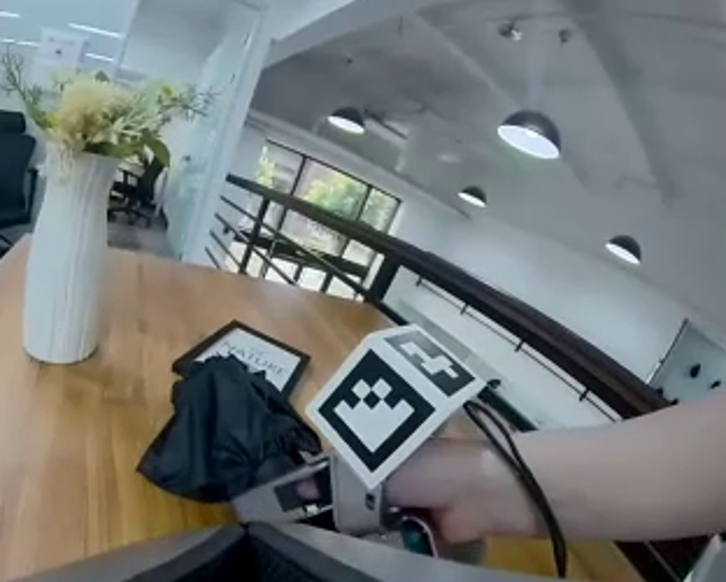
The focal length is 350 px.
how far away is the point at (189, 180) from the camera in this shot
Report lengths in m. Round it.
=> About 3.24 m from the camera.
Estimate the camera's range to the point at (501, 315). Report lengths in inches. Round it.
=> Its depth is about 39 in.
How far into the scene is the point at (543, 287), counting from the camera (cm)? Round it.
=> Approximately 721 cm.
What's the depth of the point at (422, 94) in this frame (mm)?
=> Roughly 5882 mm.
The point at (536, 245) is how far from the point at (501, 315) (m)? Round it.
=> Around 7.36 m, point to point.
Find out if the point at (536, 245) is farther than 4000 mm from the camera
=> yes
